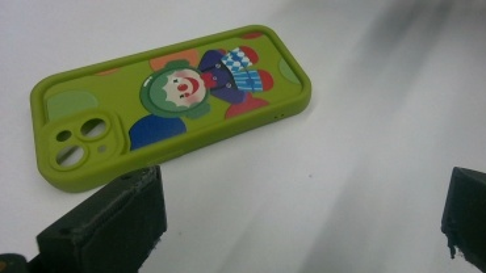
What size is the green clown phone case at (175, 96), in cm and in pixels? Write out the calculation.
True size ≈ 15.0 cm
Edge pixels: (36, 143), (293, 58)
Size in the image = sqrt((293 - 36)^2 + (143 - 58)^2) = 271 px
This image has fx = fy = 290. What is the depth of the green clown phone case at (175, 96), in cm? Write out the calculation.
Depth = focal length * true size / size in the image = 290 * 15.0 / 271 = 16.1 cm
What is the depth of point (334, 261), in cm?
13.6
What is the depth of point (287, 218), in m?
0.145
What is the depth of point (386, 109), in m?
0.186
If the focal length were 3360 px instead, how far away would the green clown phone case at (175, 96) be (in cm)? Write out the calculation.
Depth = focal length * true size / size in the image = 3360 * 15.0 / 271 = 186.0 cm
